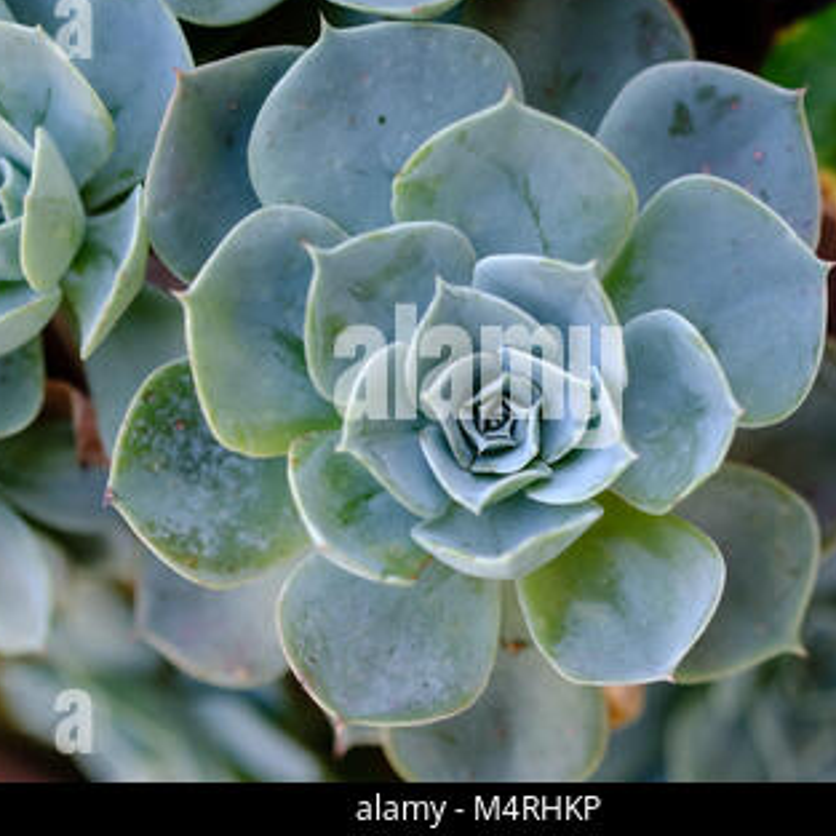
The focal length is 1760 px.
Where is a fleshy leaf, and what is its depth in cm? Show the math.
Pixel: (367, 113)
Edges: (255, 185), (487, 38)
Apparent size = sqrt((487 - 255)^2 + (185 - 38)^2) = 275 px
Physical size ≈ 4.0 cm
Depth = focal length * physical size / apparent size = 1760 * 4.0 / 275 = 25.6 cm
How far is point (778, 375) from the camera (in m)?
0.25
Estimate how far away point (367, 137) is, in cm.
25.8
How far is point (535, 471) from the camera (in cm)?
25.2
